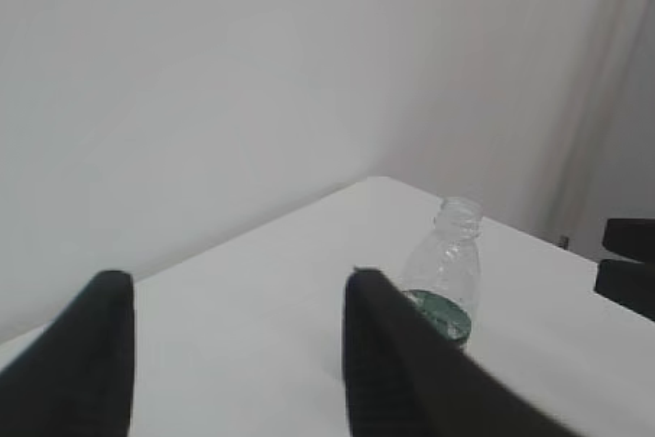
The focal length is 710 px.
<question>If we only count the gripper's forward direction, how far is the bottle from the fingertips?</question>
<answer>33.9 cm.</answer>
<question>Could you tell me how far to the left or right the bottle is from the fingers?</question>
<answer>14.6 cm to the right.</answer>
